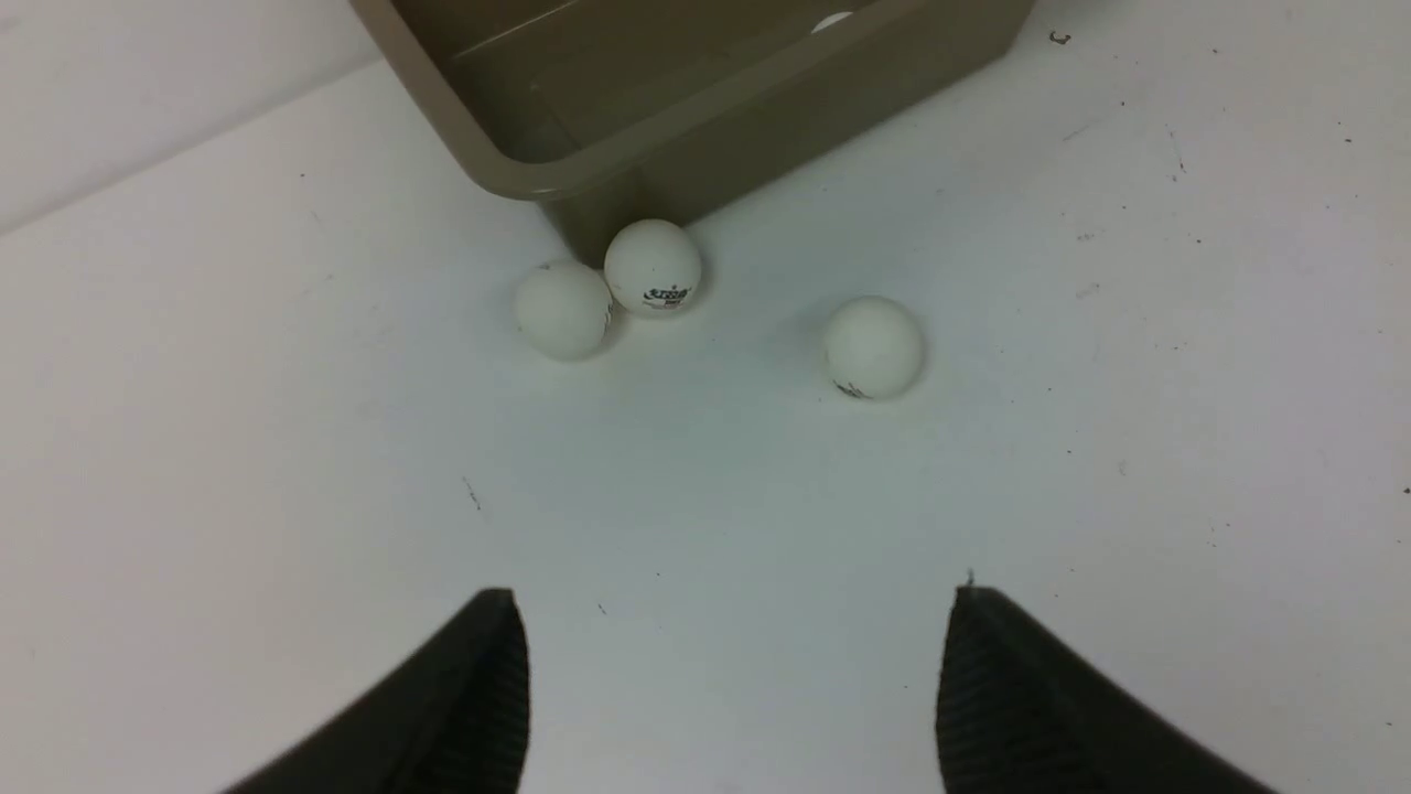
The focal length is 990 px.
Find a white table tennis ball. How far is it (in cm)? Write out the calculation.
Position in the image: (874, 345)
Opposite edges: (874, 297), (874, 398)
Size in pixels = 398 − 297 = 101 px
Real size ≈ 3.9 cm
Distance = focal length × real size ÷ size in pixels = 990 × 3.9 ÷ 101 = 38.2 cm
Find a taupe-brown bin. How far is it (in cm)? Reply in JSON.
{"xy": [575, 86], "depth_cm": 50.0}
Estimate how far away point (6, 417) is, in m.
0.419
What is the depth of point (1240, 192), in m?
0.440
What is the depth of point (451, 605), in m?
0.363
